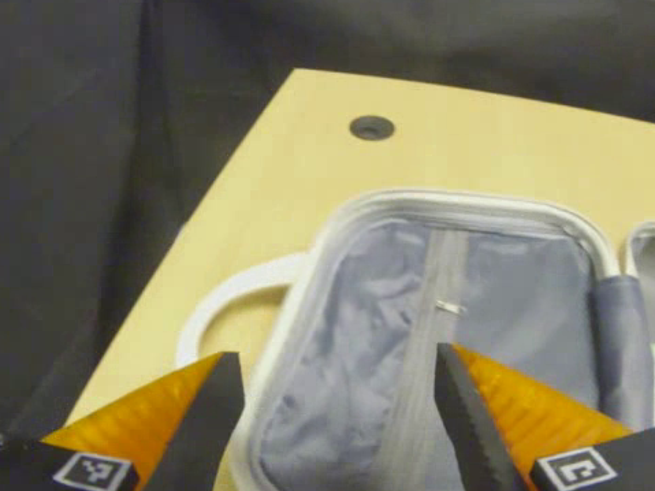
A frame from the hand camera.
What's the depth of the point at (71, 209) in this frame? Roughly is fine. about 81 cm
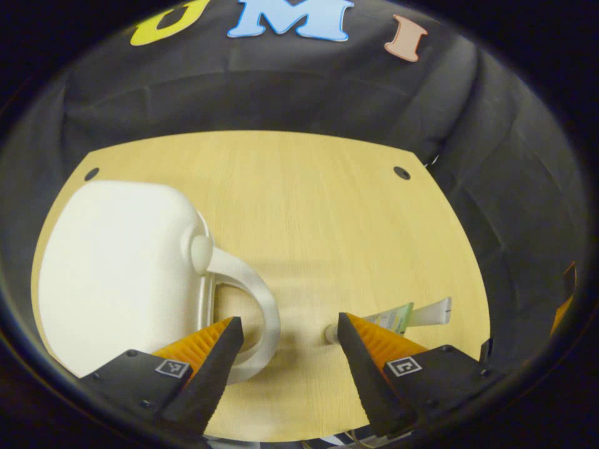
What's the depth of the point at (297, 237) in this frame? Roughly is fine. about 33 cm
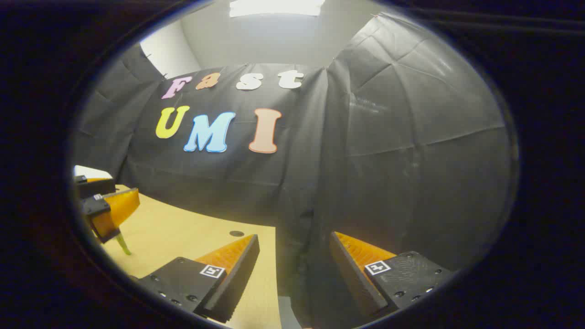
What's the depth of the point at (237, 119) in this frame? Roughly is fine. about 83 cm
